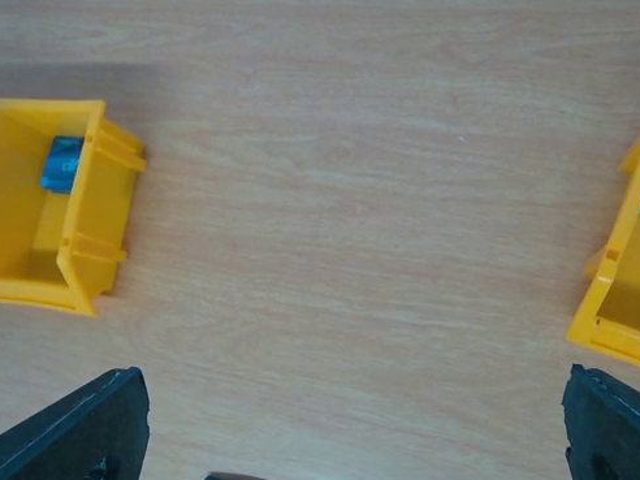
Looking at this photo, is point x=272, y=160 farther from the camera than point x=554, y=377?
yes
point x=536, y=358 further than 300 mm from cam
yes
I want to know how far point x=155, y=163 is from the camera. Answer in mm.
503 mm
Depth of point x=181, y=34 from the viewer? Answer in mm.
526 mm
